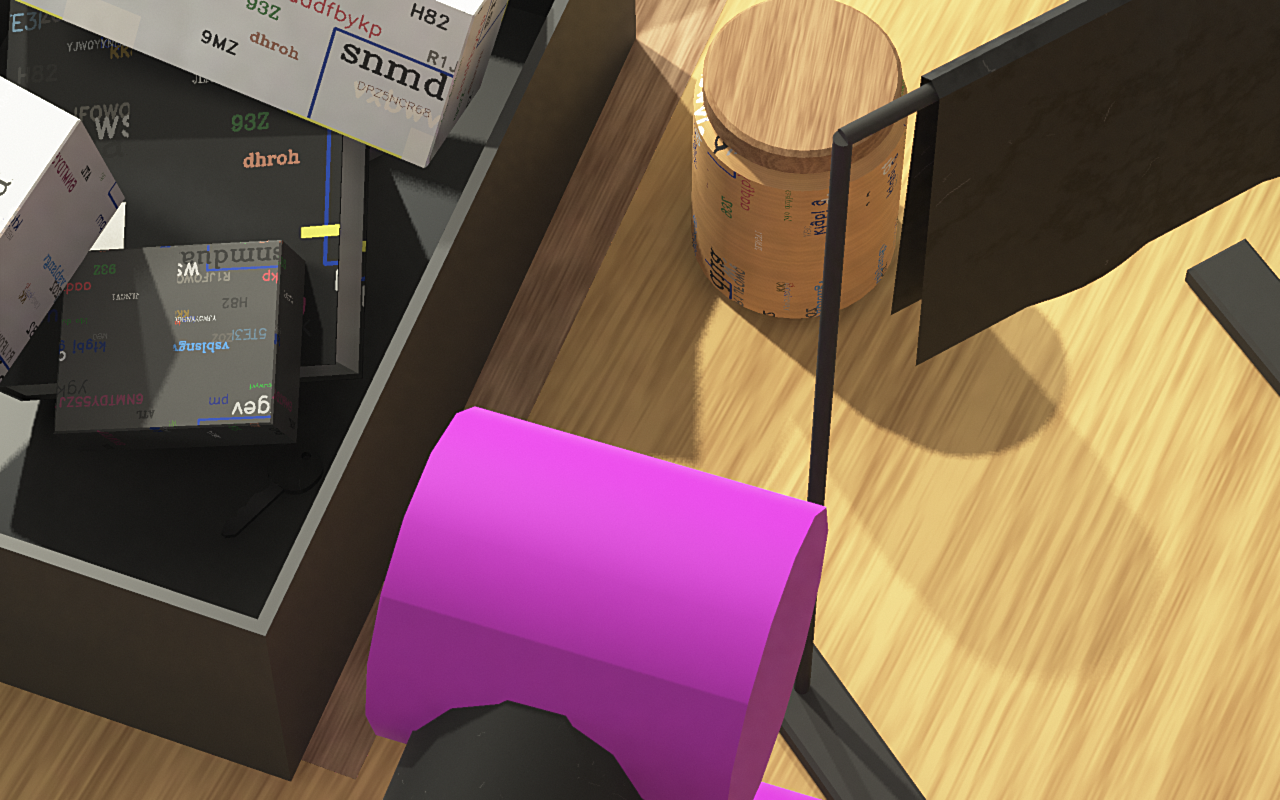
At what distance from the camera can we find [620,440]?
5.200 ft

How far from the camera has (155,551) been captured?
155.5 centimetres

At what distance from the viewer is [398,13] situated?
4.895ft

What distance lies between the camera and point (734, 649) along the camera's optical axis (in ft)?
3.465

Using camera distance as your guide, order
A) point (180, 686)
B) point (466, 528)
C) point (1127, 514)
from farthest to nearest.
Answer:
point (1127, 514)
point (180, 686)
point (466, 528)

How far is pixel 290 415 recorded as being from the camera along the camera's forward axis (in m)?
1.493

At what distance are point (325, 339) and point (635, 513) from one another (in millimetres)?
454

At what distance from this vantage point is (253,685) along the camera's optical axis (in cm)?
144.3

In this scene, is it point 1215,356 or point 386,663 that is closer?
point 386,663

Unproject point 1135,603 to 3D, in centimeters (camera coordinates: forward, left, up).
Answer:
(154.6, -19.6, -8.1)

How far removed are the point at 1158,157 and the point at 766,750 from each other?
0.963 feet

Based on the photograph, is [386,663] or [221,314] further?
[221,314]

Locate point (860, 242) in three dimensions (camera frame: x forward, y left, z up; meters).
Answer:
(1.575, -0.089, 0.064)

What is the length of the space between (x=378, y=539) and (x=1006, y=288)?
0.314m

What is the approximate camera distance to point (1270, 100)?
132.6cm

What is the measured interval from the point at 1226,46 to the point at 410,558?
14.40 inches

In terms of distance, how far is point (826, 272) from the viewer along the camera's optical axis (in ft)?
4.129

